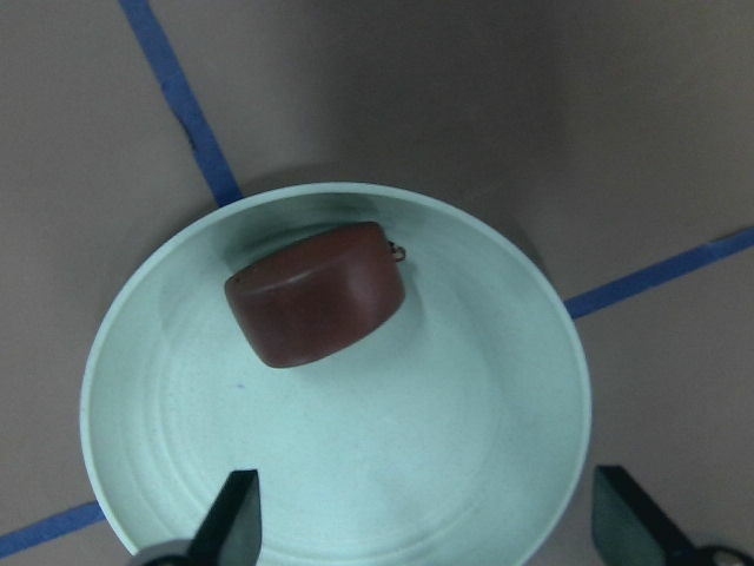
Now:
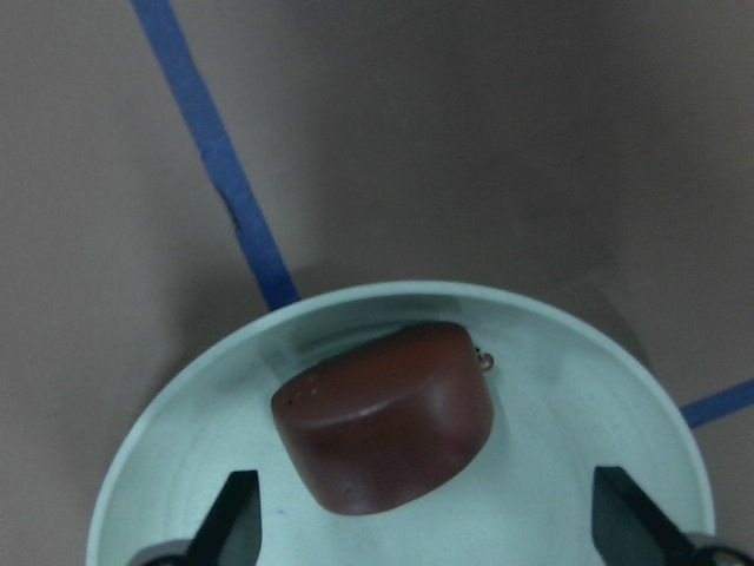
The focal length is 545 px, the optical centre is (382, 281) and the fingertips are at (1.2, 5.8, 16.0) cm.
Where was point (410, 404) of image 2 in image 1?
[329, 273]
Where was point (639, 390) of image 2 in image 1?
[523, 275]
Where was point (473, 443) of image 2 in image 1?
[384, 311]
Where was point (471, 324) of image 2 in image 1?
[388, 225]
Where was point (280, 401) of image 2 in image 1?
[230, 281]
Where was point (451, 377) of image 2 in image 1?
[363, 256]
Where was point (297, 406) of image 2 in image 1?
[242, 281]
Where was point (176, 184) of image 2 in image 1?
[140, 111]
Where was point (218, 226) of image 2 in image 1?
[177, 146]
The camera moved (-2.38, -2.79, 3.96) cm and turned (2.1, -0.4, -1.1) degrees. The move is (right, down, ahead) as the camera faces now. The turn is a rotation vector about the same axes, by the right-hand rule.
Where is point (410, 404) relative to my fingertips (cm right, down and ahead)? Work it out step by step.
Match in image 1: (329, 273)
Lens distortion: small
Without the rotation = (329, 273) rotated by (-2.1, 0.4, 1.1) degrees = (333, 292)
Disparity in y = 292 - 404 = -112 px
Pixels from centre = 292 - 281 = 11 px
Depth = (focal length · move down - pixels from centre · move ahead) / disparity = (545 · (-2.79) - 11 · 3.96) / (-112) = (-1520.55 - 43.56) / (-112) = -1564.11 / (-112) = 14.0 cm
Right of the camera = (x - centre x) · depth / focal length = (410 - 382) · 14.0 / 545 = 0.7 cm
Down from the camera = (y - centre y) · depth / focal length = (404 - 281) · 14.0 / 545 = 3.2 cm
Offset = (right, down, depth) - fingertips = (0.7, 3.2, 14.0) - (1.2, 5.8, 16.0) = (-0.5, -2.6, -2.0) cm
Would closing now pinch that exact spot? no
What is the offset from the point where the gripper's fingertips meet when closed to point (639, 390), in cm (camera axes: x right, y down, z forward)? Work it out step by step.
Match in image 1: (523, 275)
Lens distortion: small
Without the rotation = (523, 275) rotated by (-2.1, 0.4, 1.1) degrees = (527, 298)
Disparity in x = 527 - 639 = -112 px
Pixels from centre = 527 - 382 = 145 px
Depth = (focal length · move right - pixels from centre · move ahead) / disparity = (545 · (-2.38) - 145 · 3.96) / (-112) = (-1297.1 - 574.2) / (-112) = -1871.3 / (-112) = 16.7 cm
Right of the camera = (x - centre x) · depth / focal length = (639 - 382) · 16.7 / 545 = 7.9 cm
Down from the camera = (y - centre y) · depth / focal length = (390 - 281) · 16.7 / 545 = 3.3 cm
Offset = (right, down, depth) - fingertips = (7.9, 3.3, 16.7) - (1.2, 5.8, 16.0) = (6.7, -2.5, 0.7) cm
Would closing now pinch that exact spot? no
